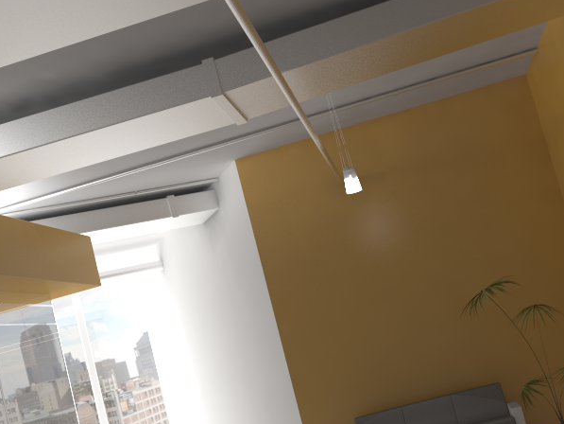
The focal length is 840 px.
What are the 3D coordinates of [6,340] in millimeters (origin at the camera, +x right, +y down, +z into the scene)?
(-3117, 1448, 9441)

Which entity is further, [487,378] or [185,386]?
[185,386]

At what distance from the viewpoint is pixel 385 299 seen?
36.1ft

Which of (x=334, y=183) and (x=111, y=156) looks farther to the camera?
(x=334, y=183)

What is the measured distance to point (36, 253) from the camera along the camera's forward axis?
9699 millimetres

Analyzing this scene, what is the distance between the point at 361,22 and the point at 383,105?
3845 millimetres

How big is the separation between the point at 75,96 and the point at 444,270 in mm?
5447

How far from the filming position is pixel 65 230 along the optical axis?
11.7 metres

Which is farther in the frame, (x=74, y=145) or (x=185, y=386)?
(x=185, y=386)

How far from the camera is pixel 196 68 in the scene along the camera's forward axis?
7.19 metres

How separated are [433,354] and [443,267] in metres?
1.14

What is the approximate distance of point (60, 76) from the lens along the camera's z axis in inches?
283

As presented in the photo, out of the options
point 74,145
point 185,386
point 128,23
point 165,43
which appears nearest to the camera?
point 128,23

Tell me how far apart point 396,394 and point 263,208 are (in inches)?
120

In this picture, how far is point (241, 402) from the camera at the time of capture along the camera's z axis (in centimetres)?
1331

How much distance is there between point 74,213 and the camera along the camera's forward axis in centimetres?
1226

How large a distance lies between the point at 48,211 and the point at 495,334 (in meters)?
6.30

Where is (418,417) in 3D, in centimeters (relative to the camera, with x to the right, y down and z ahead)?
(170, 257, 1033)

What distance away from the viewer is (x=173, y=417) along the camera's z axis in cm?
1809

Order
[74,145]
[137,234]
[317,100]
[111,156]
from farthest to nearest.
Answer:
1. [137,234]
2. [317,100]
3. [111,156]
4. [74,145]

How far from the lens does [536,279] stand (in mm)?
10720

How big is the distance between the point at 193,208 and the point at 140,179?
4.41 feet

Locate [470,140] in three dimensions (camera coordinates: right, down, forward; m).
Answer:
(2.48, -0.94, 11.09)
